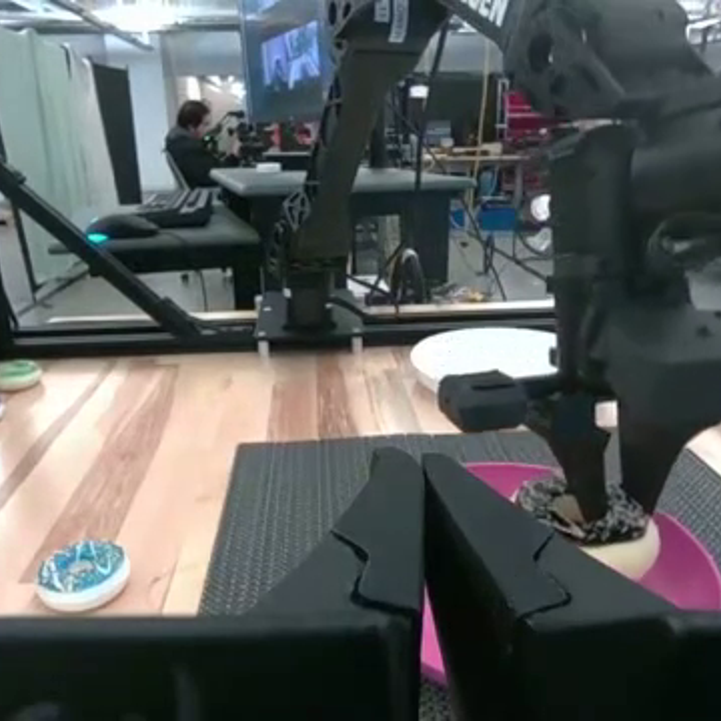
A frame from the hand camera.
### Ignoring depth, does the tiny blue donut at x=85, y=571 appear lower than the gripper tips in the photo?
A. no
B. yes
B

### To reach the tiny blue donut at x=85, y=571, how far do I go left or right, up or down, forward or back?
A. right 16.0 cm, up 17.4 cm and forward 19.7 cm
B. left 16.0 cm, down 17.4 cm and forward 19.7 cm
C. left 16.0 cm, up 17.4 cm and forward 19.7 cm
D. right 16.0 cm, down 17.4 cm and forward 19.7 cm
B

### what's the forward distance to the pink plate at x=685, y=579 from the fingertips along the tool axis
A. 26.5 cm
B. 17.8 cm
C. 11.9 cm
B

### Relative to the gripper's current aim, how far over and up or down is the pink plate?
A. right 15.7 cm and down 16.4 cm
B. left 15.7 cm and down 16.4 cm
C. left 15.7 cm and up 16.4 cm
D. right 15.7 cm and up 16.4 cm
A

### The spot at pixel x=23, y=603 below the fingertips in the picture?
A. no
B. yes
B

